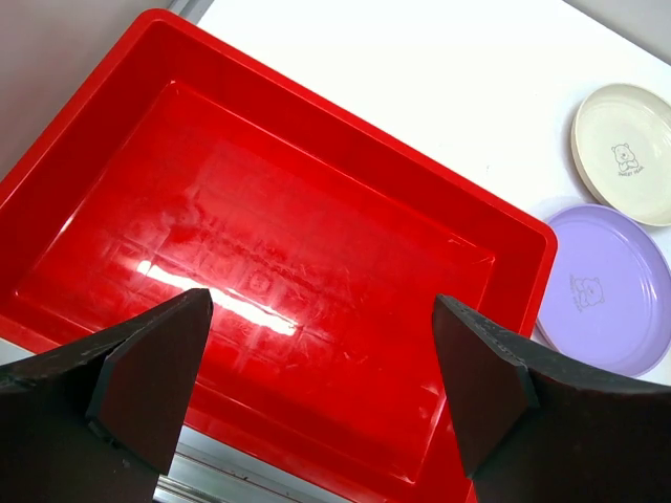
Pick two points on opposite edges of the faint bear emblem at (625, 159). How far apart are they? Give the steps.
Real span ~ 3.3 cm
Edge pixels: (620, 144), (629, 168)
Apparent span = sqrt((629 - 620)**2 + (168 - 144)**2) = 26 px
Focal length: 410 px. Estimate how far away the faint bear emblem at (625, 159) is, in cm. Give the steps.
Depth = focal length * real span / apparent span = 410 * 3.3 / 26 = 52.0 cm
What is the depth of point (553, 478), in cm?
7.0
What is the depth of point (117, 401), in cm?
8.9
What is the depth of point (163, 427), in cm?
11.2
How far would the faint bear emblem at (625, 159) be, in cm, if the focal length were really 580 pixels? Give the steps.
Depth = focal length * real span / apparent span = 580 * 3.3 / 26 = 73.6 cm
